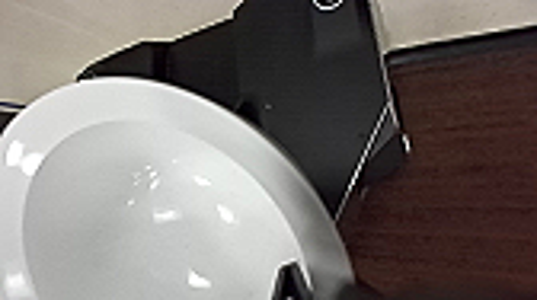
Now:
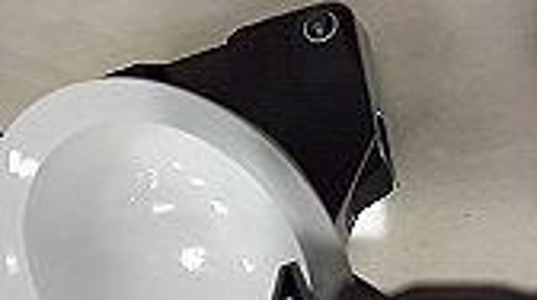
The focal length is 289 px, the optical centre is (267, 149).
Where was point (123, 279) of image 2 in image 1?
[142, 236]
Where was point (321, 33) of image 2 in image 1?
[331, 1]
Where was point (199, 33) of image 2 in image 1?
[202, 11]
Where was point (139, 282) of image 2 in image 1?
[158, 239]
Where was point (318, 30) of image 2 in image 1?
out of view
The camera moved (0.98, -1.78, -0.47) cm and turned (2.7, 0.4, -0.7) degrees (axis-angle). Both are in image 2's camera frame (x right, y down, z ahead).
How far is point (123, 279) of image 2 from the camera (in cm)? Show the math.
Same point in image 1: (142, 236)
Lens distortion: small
With the camera's turn undone = (142, 236) rotated by (-2.7, -0.4, 0.7) degrees = (136, 250)
Parallax in y = 250 − 279 = -29 px
Pixels from centre = 250 − 149 = 101 px
Depth = (focal length × move down − pixels from centre × move ahead) / parallax = (289 × (-1.78) − 101 × (-0.47)) / (-29) = (-514.42 − (-47.47)) / (-29) = -466.95 / (-29) = 16.1 cm
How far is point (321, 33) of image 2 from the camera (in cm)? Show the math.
Same point in image 1: (331, 1)
Lens distortion: small
With the camera's turn undone = (331, 1) rotated by (-2.7, -0.4, 0.7) degrees = (329, 19)
Parallax in y = 19 − 33 = -14 px
Pixels from centre = 19 − 149 = -130 px
Depth = (focal length × move down − pixels from centre × move ahead) / parallax = (289 × (-1.78) − (-130) × (-0.47)) / (-14) = (-514.42 − 61.1) / (-14) = -575.52 / (-14) = 41.1 cm
